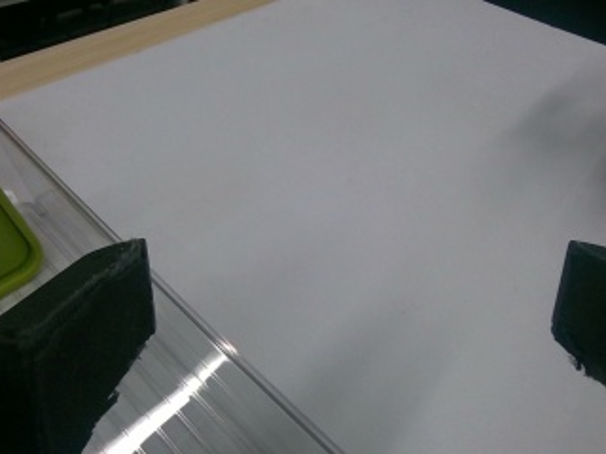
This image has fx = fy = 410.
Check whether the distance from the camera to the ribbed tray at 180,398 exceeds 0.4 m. nope
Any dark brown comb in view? nope
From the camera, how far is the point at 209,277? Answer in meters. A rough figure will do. about 0.23 m
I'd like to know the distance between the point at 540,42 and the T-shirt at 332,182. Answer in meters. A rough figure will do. not visible
